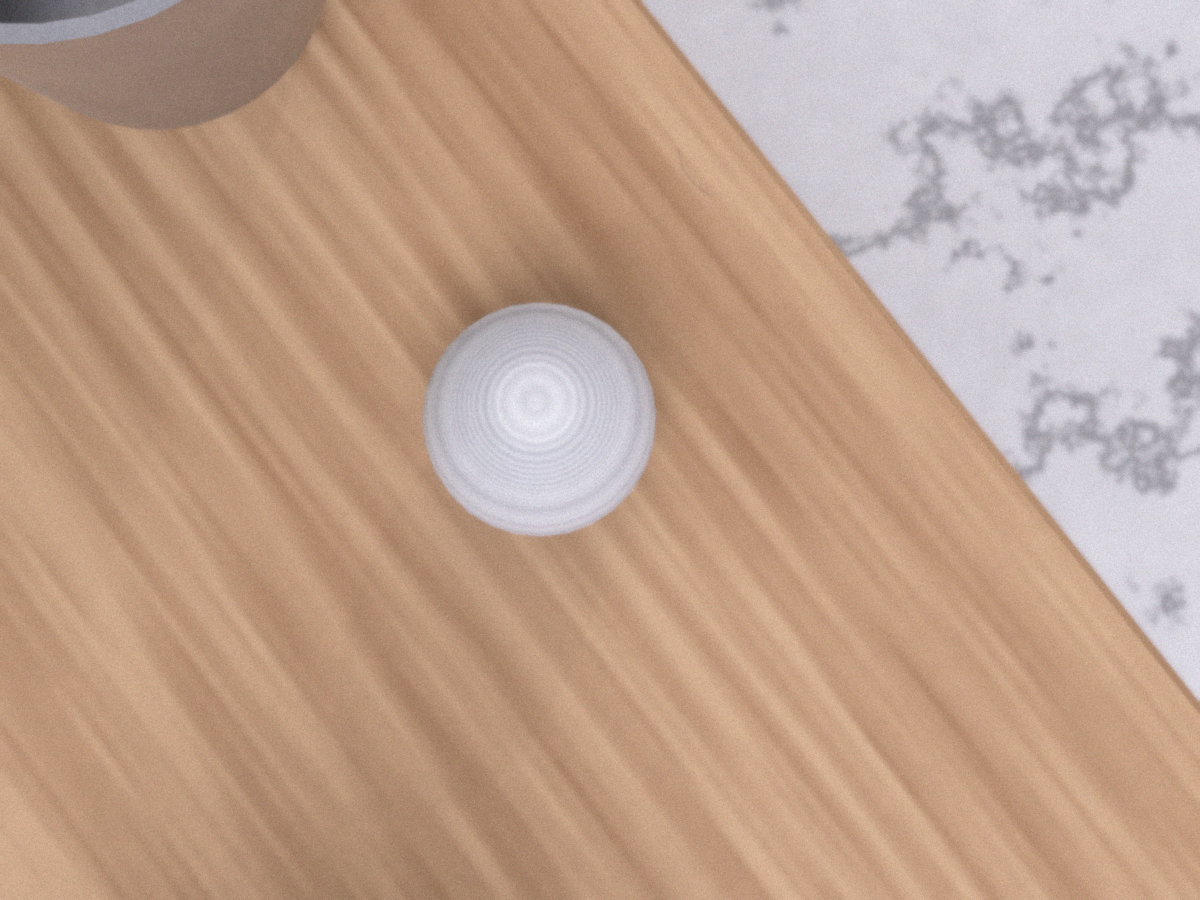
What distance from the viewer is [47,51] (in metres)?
0.29

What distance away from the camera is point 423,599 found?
364mm

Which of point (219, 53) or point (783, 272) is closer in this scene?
point (219, 53)

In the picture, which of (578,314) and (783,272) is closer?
(578,314)

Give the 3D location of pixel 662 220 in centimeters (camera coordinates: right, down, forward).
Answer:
(1.1, -4.2, 37.3)

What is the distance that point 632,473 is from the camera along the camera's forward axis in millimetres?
340

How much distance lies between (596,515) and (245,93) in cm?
10.1

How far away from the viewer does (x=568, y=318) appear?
0.34 meters

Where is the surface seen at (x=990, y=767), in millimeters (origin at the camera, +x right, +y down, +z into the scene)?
(69, 56, 360)

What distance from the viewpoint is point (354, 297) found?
37.2cm

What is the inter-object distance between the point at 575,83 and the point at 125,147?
8.4 cm

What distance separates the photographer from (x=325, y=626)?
1.193 ft

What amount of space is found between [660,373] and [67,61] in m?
0.12

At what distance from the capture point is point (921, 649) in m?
0.36

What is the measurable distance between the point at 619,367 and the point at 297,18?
3.29 inches

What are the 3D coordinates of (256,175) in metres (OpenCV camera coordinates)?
(-0.063, -0.050, 0.375)

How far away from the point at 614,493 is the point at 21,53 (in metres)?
0.12

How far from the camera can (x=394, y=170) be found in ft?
1.23

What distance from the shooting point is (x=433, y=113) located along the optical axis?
0.38 meters

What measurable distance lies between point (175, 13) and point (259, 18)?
0.114ft
